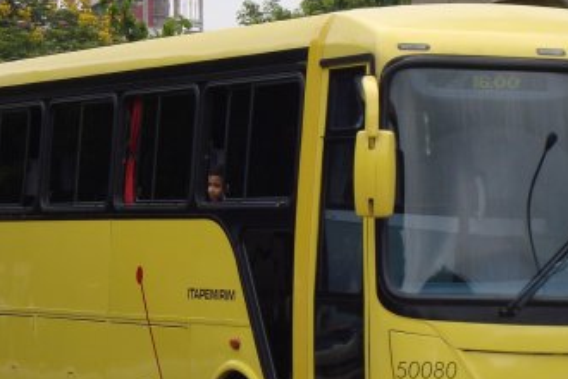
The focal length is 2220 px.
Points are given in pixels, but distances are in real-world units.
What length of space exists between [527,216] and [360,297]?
1.02m

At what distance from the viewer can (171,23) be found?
34.8m

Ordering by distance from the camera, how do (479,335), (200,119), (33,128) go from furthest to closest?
1. (33,128)
2. (200,119)
3. (479,335)

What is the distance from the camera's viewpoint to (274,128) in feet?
44.0

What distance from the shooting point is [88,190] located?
16.0 m

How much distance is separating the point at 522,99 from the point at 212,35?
9.85ft

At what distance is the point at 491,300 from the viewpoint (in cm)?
1176

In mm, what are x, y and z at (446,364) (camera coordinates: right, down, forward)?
(857, 921, 11667)

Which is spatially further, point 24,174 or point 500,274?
point 24,174

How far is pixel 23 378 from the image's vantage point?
1700 cm

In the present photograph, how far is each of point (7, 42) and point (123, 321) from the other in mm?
28449

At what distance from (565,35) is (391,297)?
73.8 inches

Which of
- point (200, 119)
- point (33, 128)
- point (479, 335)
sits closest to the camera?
point (479, 335)

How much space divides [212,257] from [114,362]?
5.89 ft

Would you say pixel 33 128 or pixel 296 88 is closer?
pixel 296 88

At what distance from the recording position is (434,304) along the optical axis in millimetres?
11762

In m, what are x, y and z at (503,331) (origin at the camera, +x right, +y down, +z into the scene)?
(1.16, 0.75, 11.72)

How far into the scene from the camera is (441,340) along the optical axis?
11.7 meters

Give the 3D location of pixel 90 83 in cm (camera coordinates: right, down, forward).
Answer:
(-141, -77, 1617)

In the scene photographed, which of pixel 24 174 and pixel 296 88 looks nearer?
pixel 296 88

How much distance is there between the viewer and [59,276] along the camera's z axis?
1636cm

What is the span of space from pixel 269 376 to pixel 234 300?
695 mm

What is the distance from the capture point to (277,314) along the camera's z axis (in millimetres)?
13094
